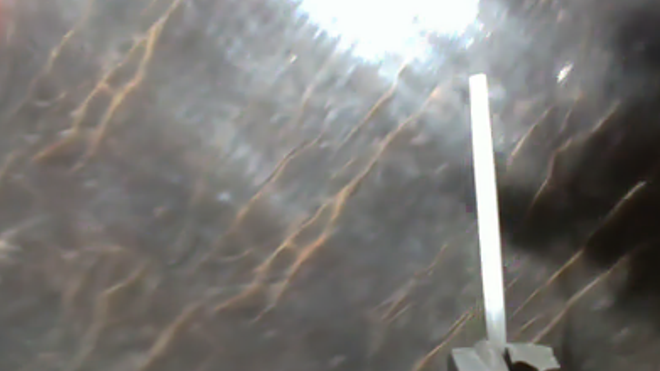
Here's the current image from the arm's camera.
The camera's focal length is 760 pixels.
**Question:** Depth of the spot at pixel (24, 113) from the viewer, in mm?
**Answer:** 486 mm

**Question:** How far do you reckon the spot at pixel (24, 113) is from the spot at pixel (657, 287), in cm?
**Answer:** 39.8 cm

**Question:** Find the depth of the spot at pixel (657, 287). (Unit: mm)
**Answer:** 442 mm

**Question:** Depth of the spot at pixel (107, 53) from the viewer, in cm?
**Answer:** 46.7 cm

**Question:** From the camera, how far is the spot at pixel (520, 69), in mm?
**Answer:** 427 mm

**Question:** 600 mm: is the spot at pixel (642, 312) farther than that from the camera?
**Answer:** no

